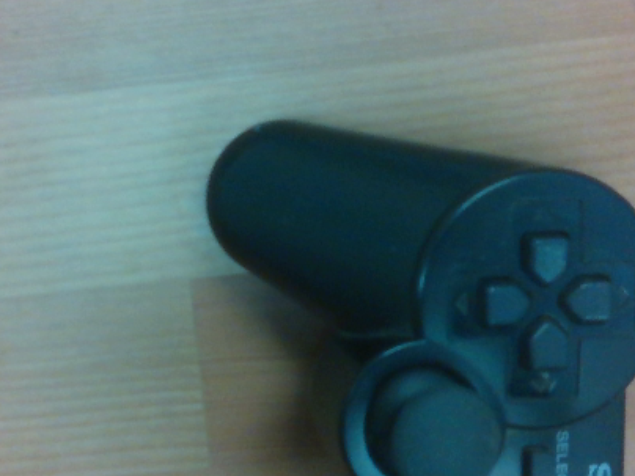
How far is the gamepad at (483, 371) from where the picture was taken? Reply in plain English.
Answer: It's 14 centimeters away.
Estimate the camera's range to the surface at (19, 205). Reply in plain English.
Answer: Roughly 18 centimeters.
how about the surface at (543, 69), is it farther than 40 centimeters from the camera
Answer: No.
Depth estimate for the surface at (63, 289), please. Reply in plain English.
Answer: 18 centimeters or so.
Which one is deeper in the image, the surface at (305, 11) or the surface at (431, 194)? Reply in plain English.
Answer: Farther: the surface at (305, 11)
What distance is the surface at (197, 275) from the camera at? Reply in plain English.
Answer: Depth: 19 centimeters.
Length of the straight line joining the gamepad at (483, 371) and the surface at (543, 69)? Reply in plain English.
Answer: I'd say 7 centimeters.
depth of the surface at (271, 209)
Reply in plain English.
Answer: The surface at (271, 209) sits about 16 centimeters away.
